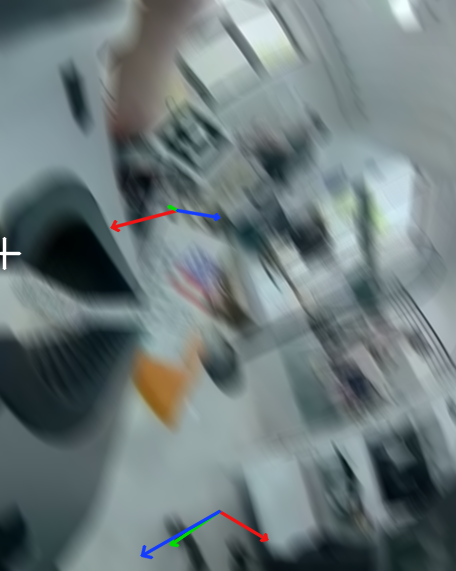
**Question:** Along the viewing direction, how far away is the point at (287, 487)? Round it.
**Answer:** approx. 78 centimeters

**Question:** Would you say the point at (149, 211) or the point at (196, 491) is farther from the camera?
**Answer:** the point at (196, 491)

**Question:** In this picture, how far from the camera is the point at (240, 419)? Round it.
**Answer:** approx. 116 centimeters

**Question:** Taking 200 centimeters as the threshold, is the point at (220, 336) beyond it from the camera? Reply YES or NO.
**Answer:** NO

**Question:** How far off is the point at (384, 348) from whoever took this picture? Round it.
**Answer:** approx. 225 centimeters

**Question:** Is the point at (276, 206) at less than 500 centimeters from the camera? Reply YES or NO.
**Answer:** YES

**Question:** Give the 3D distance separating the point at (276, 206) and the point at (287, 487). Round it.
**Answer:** approx. 342 centimeters

